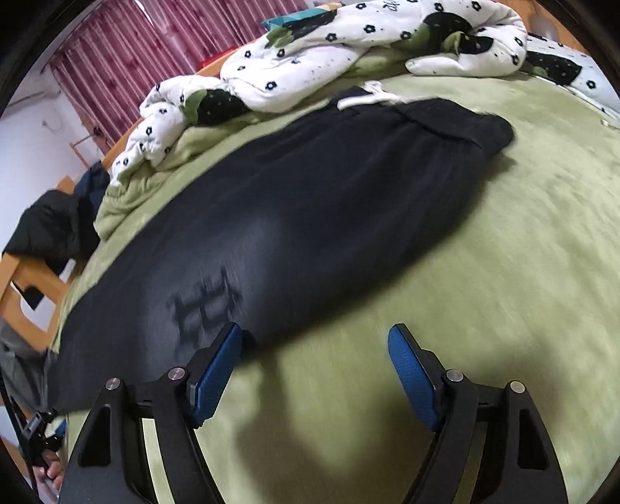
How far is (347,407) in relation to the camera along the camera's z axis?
9.5 cm

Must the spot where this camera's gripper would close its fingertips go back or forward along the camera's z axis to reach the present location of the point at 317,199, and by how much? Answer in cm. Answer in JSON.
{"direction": "forward", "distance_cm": 2.8}

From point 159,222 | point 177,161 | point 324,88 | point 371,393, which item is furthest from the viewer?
point 177,161

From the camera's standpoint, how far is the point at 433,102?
0.16m

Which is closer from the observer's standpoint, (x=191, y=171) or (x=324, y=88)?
(x=324, y=88)

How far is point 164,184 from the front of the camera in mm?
553

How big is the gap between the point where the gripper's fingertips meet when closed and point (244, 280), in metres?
0.05

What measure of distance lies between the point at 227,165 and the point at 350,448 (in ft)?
1.18

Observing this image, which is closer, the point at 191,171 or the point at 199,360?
the point at 199,360

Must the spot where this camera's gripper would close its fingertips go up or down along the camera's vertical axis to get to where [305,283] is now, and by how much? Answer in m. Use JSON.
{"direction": "up", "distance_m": 0.026}

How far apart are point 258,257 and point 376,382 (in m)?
0.10

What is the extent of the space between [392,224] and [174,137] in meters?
0.66

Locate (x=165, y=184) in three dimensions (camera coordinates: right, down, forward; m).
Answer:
(-0.414, -0.221, 0.544)

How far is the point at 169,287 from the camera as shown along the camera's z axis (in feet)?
0.56

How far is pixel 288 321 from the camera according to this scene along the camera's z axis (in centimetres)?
12.2

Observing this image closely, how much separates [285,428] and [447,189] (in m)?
0.15

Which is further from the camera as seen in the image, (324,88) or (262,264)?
(324,88)

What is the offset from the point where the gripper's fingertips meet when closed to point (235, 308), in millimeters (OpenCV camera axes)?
(-49, -11, 6)

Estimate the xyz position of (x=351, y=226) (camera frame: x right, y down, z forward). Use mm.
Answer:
(21, -22, 136)

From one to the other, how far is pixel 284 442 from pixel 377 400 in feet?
0.17

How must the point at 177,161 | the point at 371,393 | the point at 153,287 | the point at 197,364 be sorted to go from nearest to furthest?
the point at 197,364, the point at 371,393, the point at 153,287, the point at 177,161

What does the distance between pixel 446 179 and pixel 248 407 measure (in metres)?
0.17

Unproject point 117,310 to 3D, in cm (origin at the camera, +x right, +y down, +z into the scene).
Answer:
(-22.6, 5.3, 20.1)

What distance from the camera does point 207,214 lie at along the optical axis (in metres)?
0.20

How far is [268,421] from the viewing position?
104 millimetres

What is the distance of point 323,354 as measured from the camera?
0.12 metres

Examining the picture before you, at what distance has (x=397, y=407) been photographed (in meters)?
0.09
